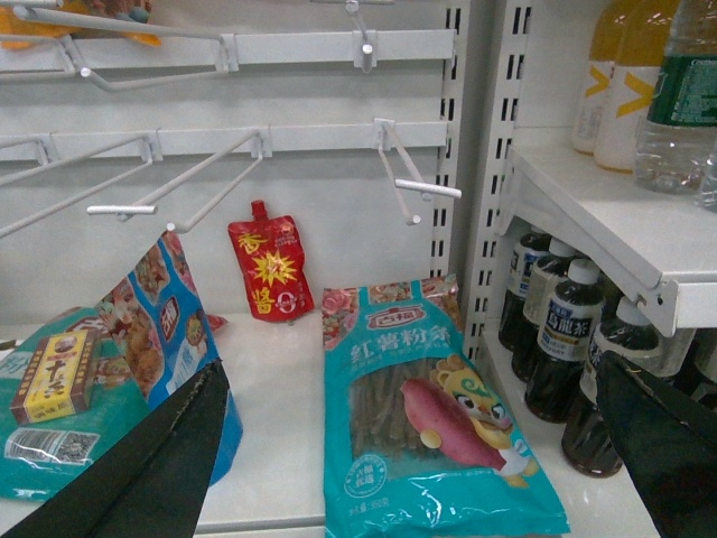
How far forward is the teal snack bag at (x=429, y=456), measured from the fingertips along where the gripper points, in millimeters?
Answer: Roughly 194 mm ahead of the tips.
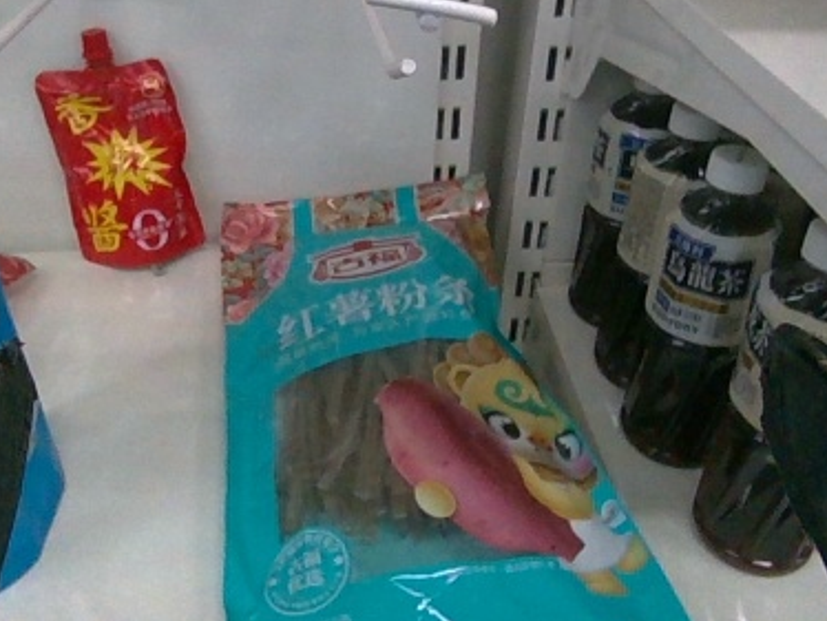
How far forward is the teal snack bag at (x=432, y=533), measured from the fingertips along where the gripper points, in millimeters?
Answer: Roughly 194 mm ahead of the tips.
